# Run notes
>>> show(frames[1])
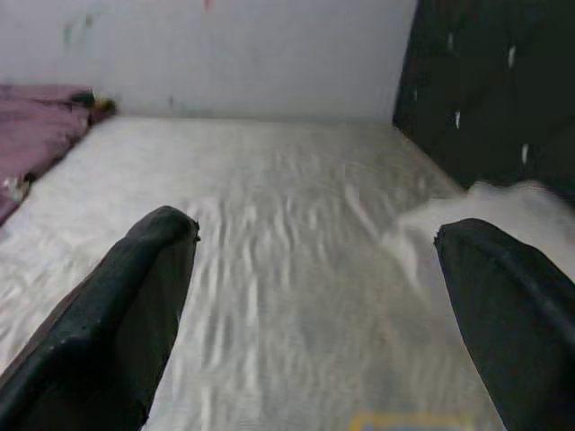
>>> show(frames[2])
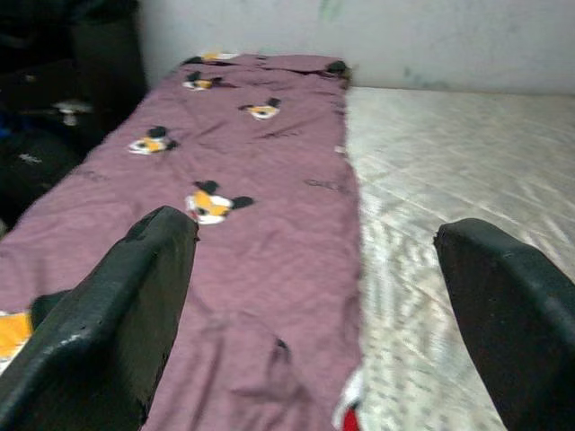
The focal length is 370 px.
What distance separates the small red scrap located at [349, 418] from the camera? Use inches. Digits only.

16.0

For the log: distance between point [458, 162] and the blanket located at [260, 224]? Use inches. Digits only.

21.3

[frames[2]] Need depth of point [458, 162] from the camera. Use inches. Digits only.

35.5

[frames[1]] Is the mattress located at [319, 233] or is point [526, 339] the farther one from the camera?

mattress located at [319, 233]

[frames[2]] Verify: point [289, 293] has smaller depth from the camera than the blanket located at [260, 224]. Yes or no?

yes

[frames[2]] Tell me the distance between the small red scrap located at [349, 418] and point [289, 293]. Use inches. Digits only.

7.1

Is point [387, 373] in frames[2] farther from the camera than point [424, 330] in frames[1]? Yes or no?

no

